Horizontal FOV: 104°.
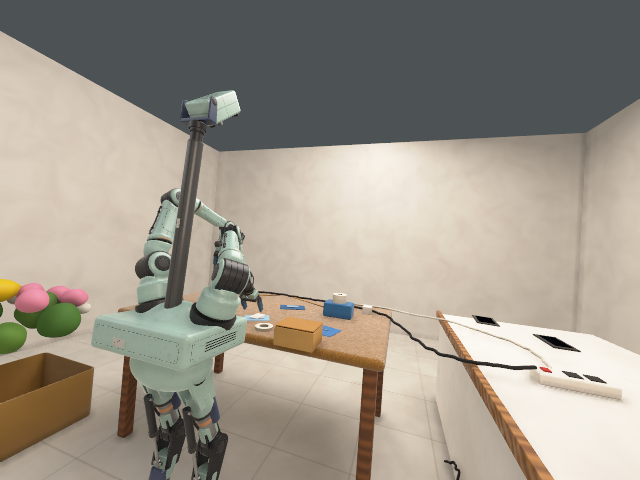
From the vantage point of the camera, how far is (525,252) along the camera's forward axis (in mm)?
3228

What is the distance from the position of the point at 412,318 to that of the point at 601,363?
2.348 meters

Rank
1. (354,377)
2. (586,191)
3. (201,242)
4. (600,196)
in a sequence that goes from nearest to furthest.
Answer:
1. (354,377)
2. (600,196)
3. (586,191)
4. (201,242)

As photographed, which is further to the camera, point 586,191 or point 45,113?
point 586,191

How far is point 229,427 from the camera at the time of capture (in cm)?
160.2

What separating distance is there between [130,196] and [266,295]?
8.303ft

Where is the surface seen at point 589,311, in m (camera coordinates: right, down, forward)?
(3.035, 0.805, 2.850)

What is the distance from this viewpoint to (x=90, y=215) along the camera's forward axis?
2.841m

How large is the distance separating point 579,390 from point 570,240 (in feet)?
9.818

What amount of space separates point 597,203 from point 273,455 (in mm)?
3999

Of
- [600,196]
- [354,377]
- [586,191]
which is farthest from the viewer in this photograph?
[586,191]

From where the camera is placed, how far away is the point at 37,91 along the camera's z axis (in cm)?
237.5

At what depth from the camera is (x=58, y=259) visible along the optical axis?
259.8 centimetres

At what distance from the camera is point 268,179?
4.391 metres

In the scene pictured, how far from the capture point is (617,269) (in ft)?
8.274

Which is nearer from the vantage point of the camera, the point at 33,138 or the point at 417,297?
the point at 33,138

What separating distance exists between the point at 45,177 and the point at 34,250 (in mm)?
713

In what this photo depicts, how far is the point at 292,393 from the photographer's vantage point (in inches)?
79.29

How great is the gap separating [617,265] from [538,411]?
110.81 inches

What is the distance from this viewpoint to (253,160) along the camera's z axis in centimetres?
449.8

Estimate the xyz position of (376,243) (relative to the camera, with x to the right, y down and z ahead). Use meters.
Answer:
(0.846, 0.052, 3.792)

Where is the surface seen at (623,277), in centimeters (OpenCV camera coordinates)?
(293.6, 36.3, 244.9)
